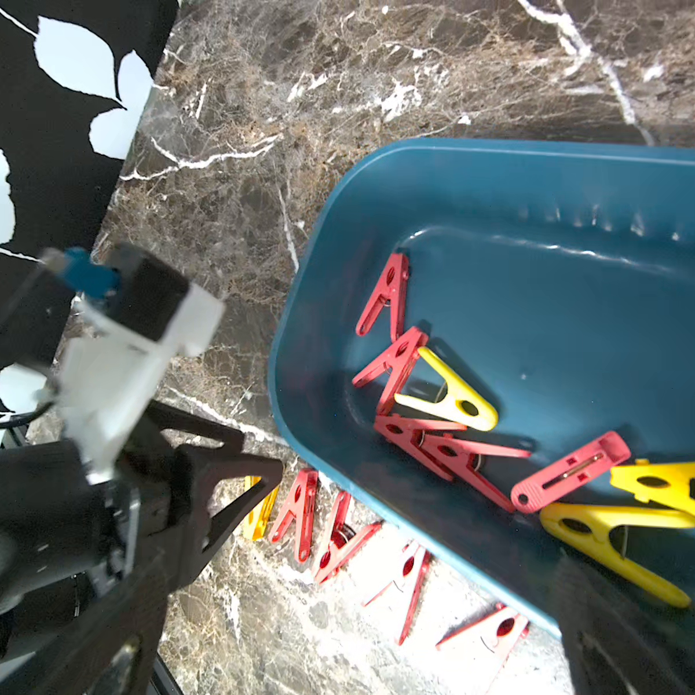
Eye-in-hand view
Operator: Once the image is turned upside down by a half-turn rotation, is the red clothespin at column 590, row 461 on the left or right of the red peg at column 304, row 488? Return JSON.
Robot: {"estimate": "left"}
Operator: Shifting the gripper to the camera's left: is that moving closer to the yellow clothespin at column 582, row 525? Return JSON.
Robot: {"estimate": "no"}
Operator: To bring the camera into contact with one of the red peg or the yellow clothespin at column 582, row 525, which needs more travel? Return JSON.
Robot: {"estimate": "the red peg"}
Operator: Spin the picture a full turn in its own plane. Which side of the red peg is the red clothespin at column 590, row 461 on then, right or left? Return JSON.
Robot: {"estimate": "right"}
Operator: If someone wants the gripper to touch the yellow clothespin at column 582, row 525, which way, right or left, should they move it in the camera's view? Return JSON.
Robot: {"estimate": "right"}
